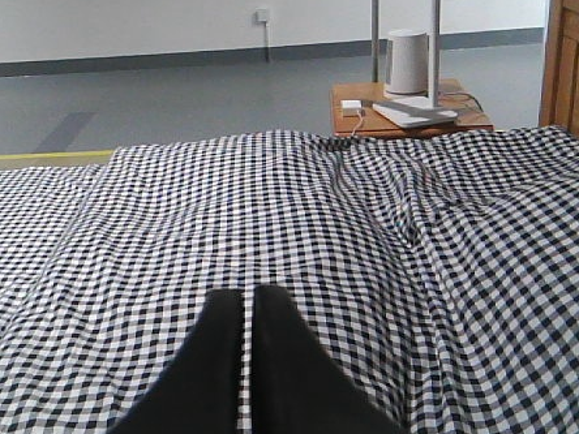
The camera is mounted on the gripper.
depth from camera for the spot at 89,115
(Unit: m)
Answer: around 3.563 m
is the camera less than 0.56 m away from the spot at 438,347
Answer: nope
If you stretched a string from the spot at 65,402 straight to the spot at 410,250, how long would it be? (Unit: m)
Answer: around 0.547 m
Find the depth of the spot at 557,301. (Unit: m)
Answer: around 0.738 m
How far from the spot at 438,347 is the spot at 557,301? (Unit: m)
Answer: around 0.144 m
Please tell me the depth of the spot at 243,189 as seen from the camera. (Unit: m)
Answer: around 1.127 m
